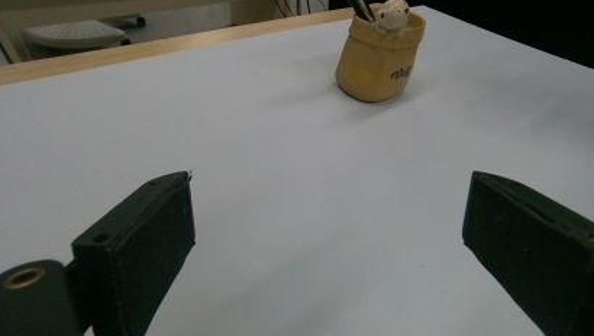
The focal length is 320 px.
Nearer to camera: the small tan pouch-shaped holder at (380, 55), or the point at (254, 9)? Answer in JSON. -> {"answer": "small tan pouch-shaped holder at (380, 55)"}
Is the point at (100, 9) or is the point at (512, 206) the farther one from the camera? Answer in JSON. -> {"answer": "point at (100, 9)"}
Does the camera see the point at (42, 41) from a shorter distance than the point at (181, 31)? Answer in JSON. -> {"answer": true}
